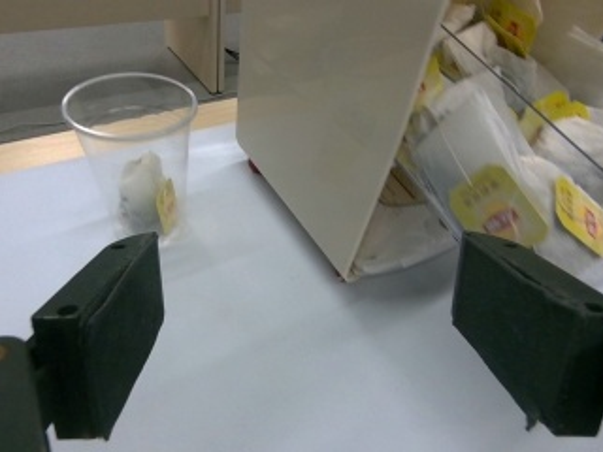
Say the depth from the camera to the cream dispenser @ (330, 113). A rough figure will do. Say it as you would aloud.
twenty-one centimetres
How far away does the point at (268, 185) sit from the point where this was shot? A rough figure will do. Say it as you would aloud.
thirty-three centimetres
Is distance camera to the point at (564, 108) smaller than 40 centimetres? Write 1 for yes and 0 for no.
1
